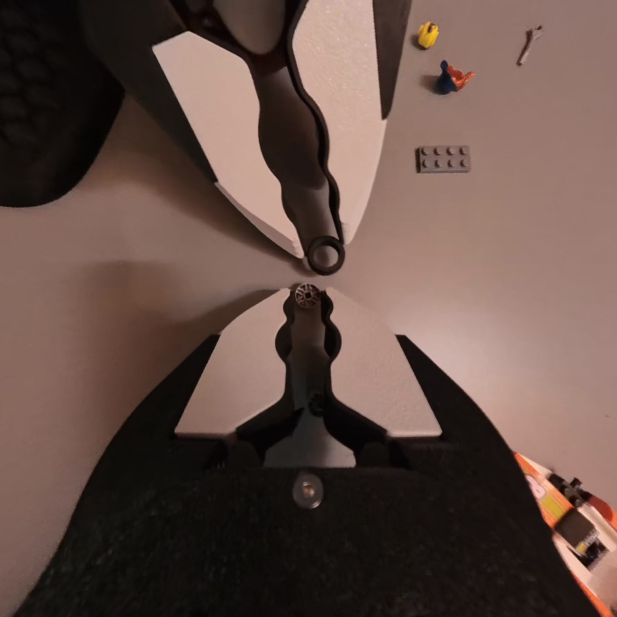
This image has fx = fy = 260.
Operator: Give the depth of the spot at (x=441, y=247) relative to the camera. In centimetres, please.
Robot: 16.0 centimetres.
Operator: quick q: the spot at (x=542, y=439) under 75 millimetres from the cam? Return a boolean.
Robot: False
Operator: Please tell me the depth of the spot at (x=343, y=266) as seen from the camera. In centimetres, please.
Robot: 15.7 centimetres.
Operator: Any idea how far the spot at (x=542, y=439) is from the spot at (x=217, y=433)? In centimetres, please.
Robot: 18.9 centimetres.
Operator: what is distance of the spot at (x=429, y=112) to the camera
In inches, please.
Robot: 6.5 inches.
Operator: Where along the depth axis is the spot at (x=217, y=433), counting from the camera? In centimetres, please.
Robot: 6.3 centimetres.
